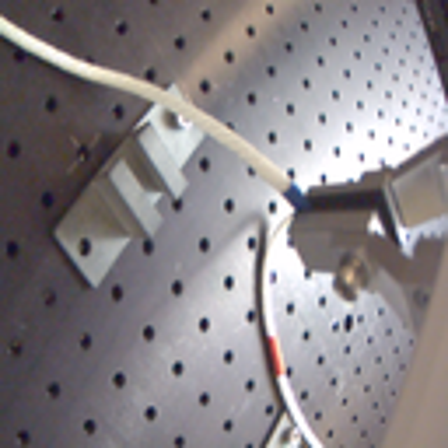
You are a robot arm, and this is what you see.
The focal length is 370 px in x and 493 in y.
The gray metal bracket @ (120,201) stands 28 millimetres high.
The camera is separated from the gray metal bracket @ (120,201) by 157 millimetres.
